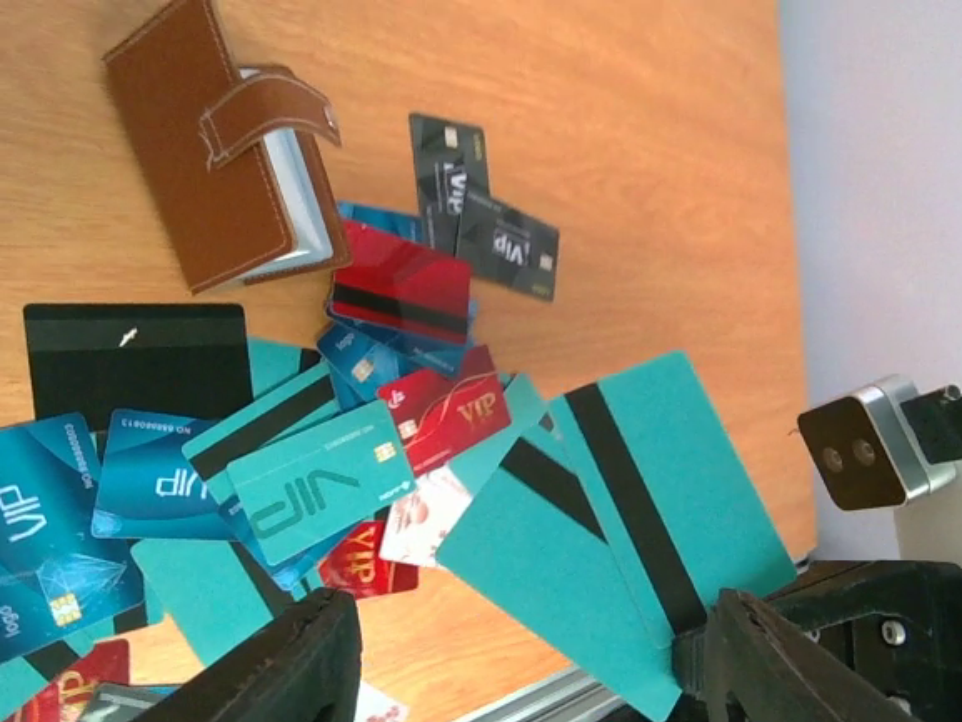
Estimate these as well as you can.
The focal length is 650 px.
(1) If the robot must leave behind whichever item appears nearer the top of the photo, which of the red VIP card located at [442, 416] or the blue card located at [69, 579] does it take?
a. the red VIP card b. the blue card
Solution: b
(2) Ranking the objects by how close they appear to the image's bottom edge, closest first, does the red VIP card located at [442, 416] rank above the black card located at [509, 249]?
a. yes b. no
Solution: a
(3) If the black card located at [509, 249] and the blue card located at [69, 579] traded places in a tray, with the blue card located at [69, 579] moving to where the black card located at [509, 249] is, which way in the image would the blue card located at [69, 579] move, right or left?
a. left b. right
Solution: b
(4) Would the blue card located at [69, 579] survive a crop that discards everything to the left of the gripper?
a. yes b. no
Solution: b
